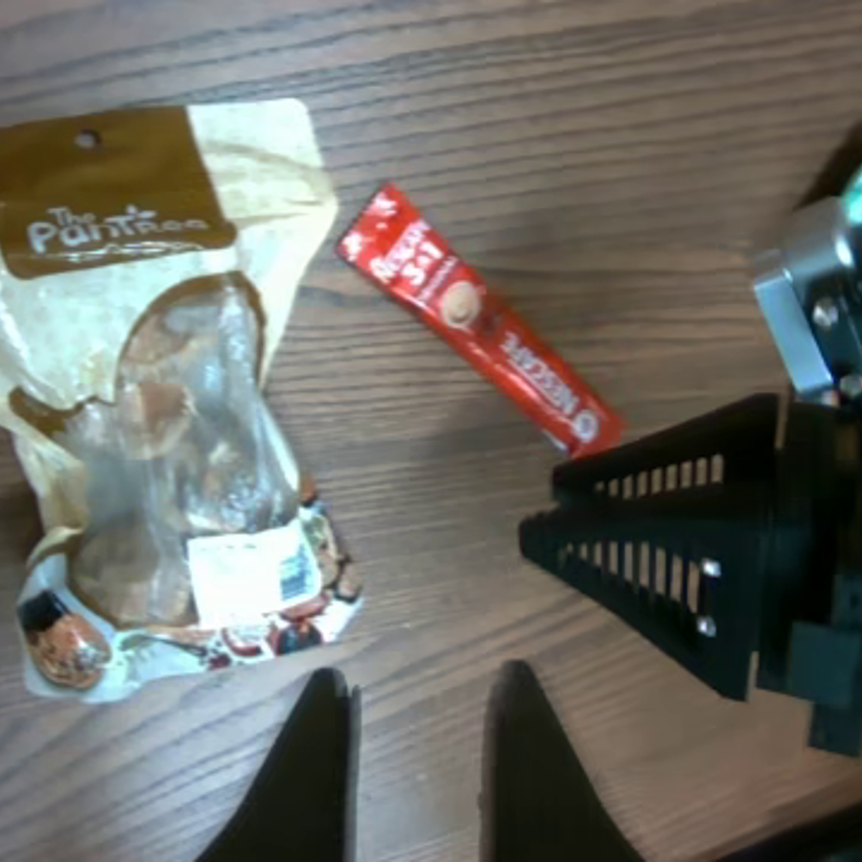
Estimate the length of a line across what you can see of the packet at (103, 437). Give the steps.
True size ≈ 20.0 cm
Opposite edges: (69, 118), (131, 689)
Size in the image = √((131 - 69)² + (689 - 118)²) = 574 px
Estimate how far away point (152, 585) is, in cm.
27.7
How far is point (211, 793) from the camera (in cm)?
33.8
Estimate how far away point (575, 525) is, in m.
0.237
